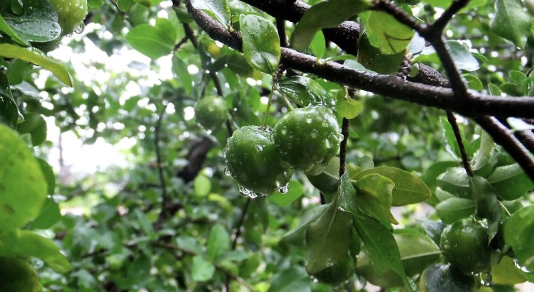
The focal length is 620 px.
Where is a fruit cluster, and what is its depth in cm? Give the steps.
Location: (282, 150)
Opposite edges: (227, 173), (338, 125)
Size in pixels = √((338 - 227)² + (173 - 125)²) = 121 px
Real size ≈ 3.5 cm
Depth = focal length · real size / size in pixels = 620 · 3.5 / 121 = 17.9 cm
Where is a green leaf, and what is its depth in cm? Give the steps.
Location: (402, 186)
Opposite edges: (359, 172), (429, 197)
Size in pixels = √((429 - 359)² + (197 - 172)²) = 74 px
Real size ≈ 2.3 cm
Depth = focal length · real size / size in pixels = 620 · 2.3 / 74 = 19.3 cm
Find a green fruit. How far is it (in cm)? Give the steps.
Location: (255, 162)
Opposite edges: (235, 131), (274, 190)
Size in pixels = √((274 - 235)² + (190 - 131)²) = 71 px
Real size ≈ 2.1 cm
Depth = focal length · real size / size in pixels = 620 · 2.1 / 71 = 18.3 cm
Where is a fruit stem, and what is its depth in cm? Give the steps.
Location: (268, 107)
Opposite edges: (264, 126), (273, 86)
Size in pixels = √((273 - 264)² + (126 - 86)²) = 41 px
Real size ≈ 1.3 cm
Depth = focal length · real size / size in pixels = 620 · 1.3 / 41 = 19.7 cm
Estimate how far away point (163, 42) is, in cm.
26.5
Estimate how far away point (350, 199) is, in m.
0.18
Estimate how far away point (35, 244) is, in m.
0.14
